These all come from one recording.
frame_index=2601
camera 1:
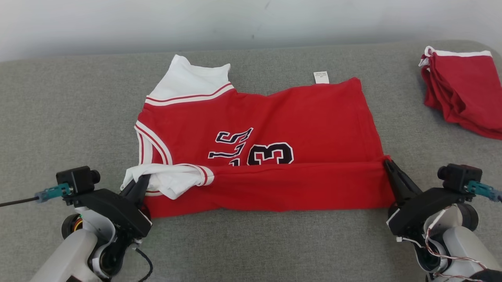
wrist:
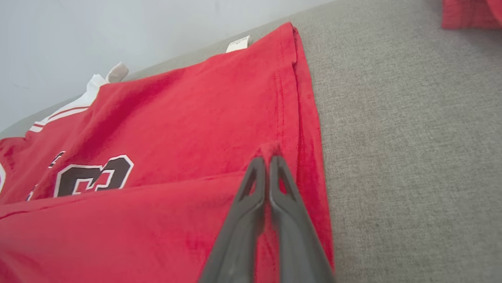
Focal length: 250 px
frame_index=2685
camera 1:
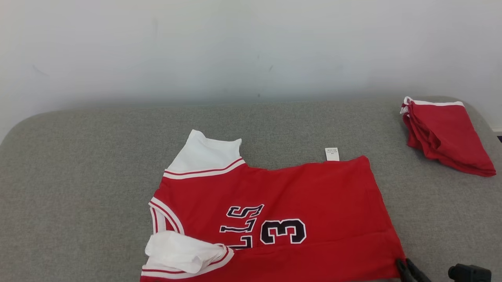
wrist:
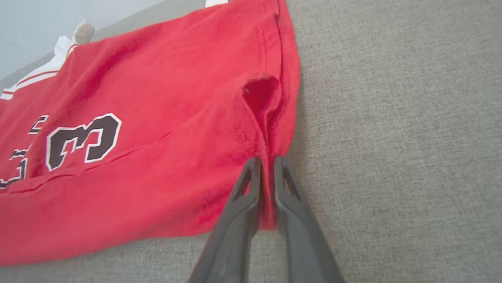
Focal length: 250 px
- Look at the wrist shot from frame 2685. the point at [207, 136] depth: 15.3 centimeters
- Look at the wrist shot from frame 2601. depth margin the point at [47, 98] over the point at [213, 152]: 48.8 centimeters
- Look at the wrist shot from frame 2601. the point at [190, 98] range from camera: 24.5 centimeters
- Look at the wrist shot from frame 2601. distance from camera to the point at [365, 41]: 20.4 centimeters
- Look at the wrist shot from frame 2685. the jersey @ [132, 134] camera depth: 20.2 centimeters
